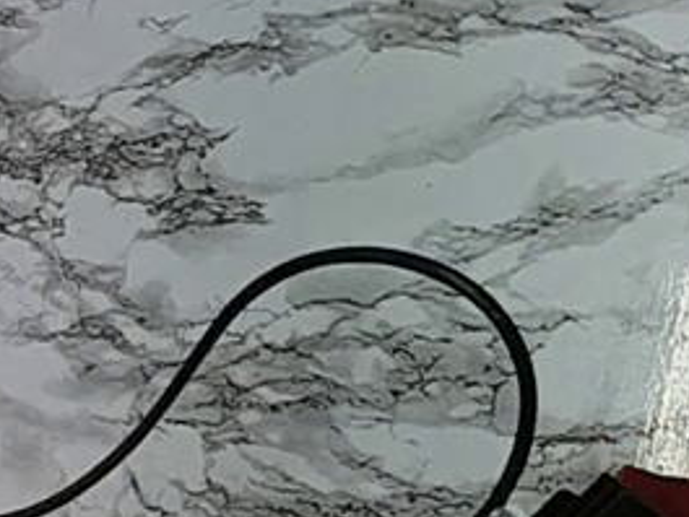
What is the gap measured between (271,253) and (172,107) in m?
0.112

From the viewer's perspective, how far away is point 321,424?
1.224ft

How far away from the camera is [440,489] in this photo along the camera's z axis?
13.58 inches

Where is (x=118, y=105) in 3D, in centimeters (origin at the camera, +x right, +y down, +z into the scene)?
(-12.7, -8.2, 48.5)

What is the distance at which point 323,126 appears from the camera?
429 mm

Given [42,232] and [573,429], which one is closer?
[573,429]

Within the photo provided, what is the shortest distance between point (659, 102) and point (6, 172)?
0.359 meters

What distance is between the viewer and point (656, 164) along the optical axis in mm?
362

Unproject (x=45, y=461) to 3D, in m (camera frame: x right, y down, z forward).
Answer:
(-0.145, 0.100, 0.416)

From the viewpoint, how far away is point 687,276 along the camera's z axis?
0.339 metres

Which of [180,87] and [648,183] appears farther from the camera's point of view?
[180,87]

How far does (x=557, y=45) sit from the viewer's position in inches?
15.72

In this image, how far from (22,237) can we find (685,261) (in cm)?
34.0

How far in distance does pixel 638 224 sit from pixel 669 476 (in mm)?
108

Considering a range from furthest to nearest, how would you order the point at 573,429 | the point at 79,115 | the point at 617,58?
1. the point at 79,115
2. the point at 617,58
3. the point at 573,429

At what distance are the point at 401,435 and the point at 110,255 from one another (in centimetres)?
18.0

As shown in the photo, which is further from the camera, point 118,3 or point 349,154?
point 118,3

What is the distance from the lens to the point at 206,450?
38.8cm

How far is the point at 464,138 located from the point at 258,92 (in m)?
0.115

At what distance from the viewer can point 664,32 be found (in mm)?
382

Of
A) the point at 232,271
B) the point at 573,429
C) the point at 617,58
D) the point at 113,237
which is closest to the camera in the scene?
the point at 573,429

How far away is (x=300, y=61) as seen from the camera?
1.474ft

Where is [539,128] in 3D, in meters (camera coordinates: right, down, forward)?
(0.086, -0.057, 0.387)
